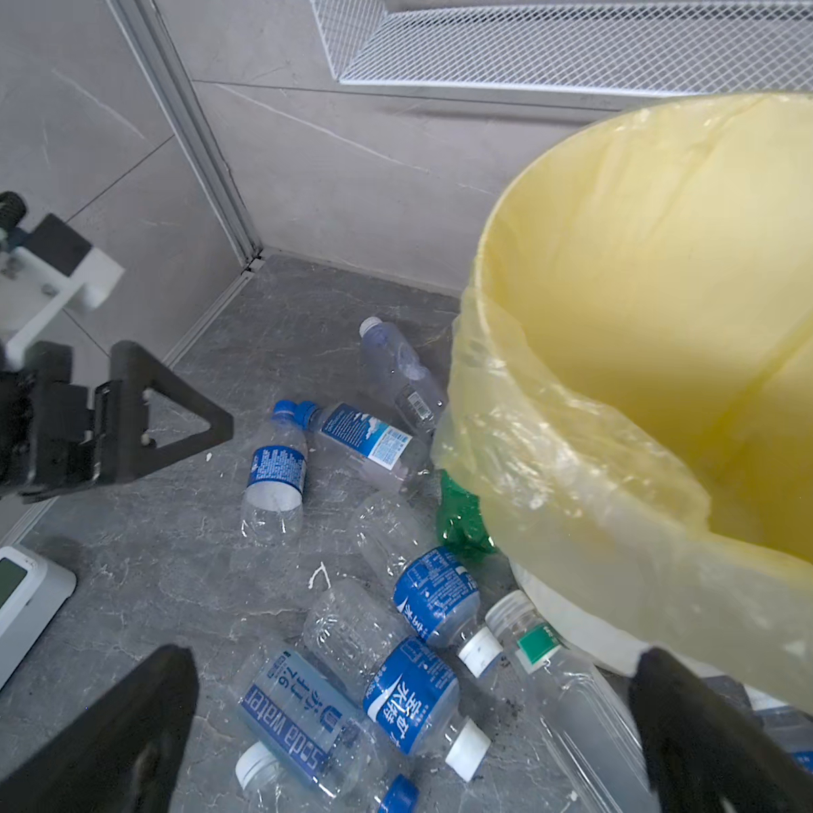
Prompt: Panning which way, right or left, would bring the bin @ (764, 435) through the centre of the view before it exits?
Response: right

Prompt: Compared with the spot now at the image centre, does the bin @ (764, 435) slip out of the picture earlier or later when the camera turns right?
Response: later

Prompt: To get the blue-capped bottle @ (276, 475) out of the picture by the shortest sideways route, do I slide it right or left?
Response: left

